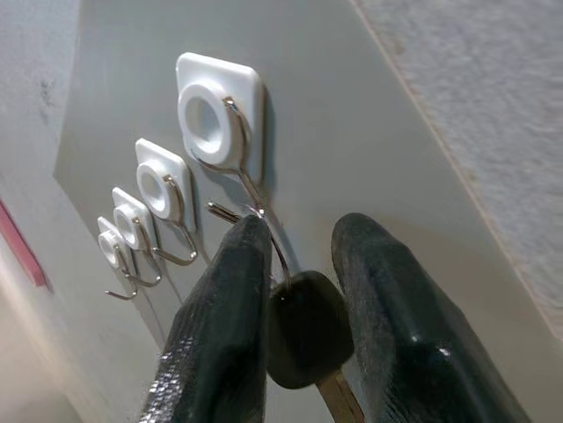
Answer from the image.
Prompt: The surface at (224, 287) and the surface at (310, 299): distance? I need it in cm.
Response: They're about 5.9cm apart.

Prompt: Report the depth value at the surface at (22, 233). I need it in cm.
Response: The surface at (22, 233) sits about 55.8cm away.

Prompt: Which is farther away in this picture, the surface at (316, 31) or the surface at (310, 299)?
Response: The surface at (310, 299).

Prompt: Along the viewing direction, how far away is the surface at (224, 287)? I need it in cm.
Response: 6.6cm.

Prompt: The surface at (335, 201) vs the surface at (420, 40), which is nearer the lens?
Response: Pretty sure it's the surface at (420, 40).

Prompt: Compute the norm of the vector from the surface at (316, 31) to the surface at (22, 233). I need it in cm.
Response: roughly 63.4cm

Prompt: From the camera's point of view, is the surface at (52, 92) more than 50cm away? Reply YES or NO.
Response: NO.

Prompt: Any idea how far the surface at (420, 40) is from the surface at (52, 92)? I need it in cm.
Response: Just about 24.2cm.

